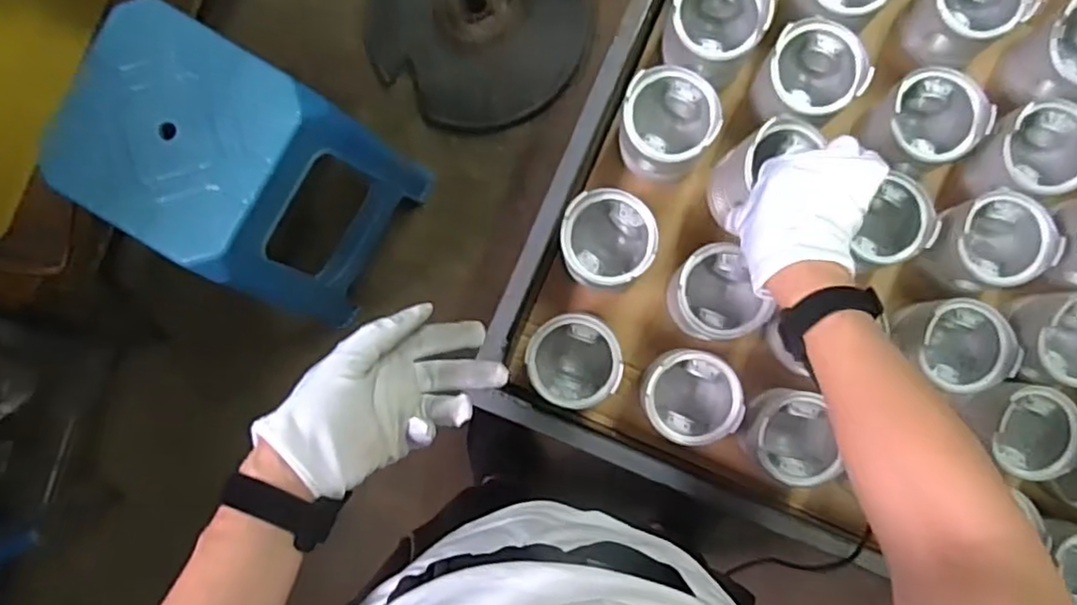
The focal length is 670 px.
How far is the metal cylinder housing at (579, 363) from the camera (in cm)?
63.6
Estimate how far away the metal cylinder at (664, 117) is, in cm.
63.4
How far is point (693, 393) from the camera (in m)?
0.596
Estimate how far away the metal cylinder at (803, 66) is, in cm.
63.5
